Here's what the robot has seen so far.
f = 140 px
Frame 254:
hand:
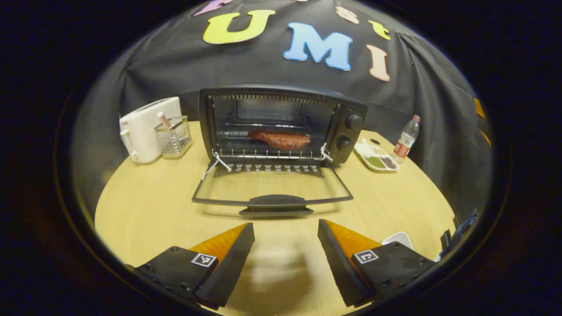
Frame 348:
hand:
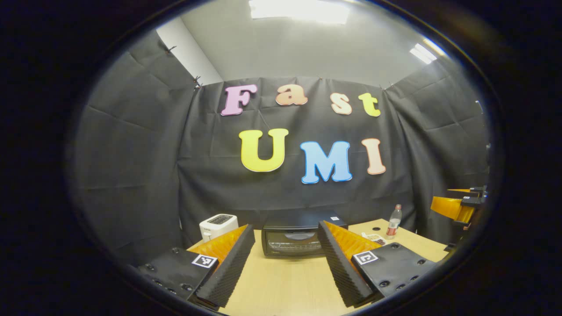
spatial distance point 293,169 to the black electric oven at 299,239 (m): 0.571
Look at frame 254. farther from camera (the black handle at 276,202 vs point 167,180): point 167,180
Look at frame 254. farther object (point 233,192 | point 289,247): point 233,192
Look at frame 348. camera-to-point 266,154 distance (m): 1.017
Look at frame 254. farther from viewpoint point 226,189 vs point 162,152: point 162,152
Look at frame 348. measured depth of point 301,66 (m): 2.227
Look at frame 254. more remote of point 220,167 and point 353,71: point 353,71
